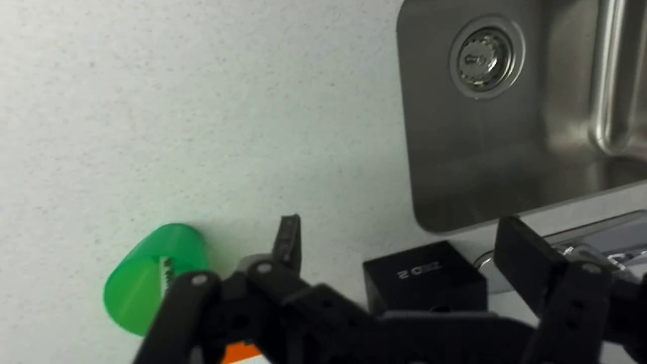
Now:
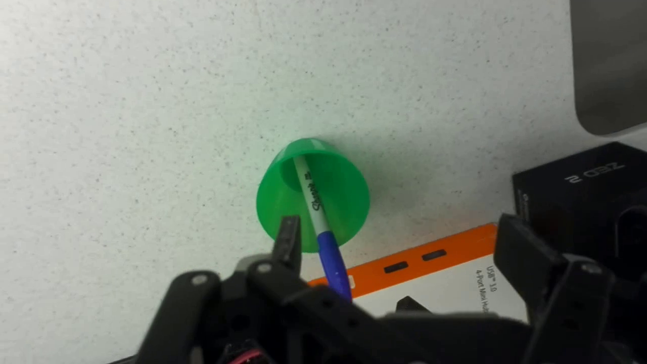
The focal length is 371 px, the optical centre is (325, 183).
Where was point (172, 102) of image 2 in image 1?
[43, 185]
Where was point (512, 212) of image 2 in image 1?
[364, 292]
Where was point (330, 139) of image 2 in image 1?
[199, 225]
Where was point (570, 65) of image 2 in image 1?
[408, 179]
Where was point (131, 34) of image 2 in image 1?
[4, 125]
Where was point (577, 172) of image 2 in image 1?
[409, 267]
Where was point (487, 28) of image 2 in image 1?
[338, 146]
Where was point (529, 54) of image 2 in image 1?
[374, 169]
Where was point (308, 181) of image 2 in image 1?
[166, 268]
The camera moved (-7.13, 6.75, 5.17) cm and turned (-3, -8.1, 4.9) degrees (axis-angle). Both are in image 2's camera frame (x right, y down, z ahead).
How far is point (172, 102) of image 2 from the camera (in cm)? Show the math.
Match in image 1: (43, 185)
Lens distortion: small
With the camera's turn undone = (43, 185) rotated by (3, 8.1, -4.9) degrees = (119, 186)
Parallax in y = 186 - 102 = 84 px
Pixels from centre = 186 - 183 = 3 px
Depth = (focal length * move down - pixels from centre * move ahead) / parallax = (371 * 6.75 - 3 * 5.17) / 84 = (2504.25 - 15.51) / 84 = 2488.74 / 84 = 29.6 cm
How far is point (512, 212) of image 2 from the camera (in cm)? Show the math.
Match in image 1: (364, 292)
Lens distortion: small
With the camera's turn undone = (364, 292) rotated by (3, 8.1, -4.9) degrees = (426, 268)
Parallax in x = 426 - 512 = -86 px
Pixels from centre = 426 - 325 = 101 px
Depth = (focal length * move right - pixels from centre * move ahead) / parallax = (371 * (-7.13) - 101 * 5.17) / (-86) = (-2645.23 - 522.17) / (-86) = -3167.4 / (-86) = 36.8 cm
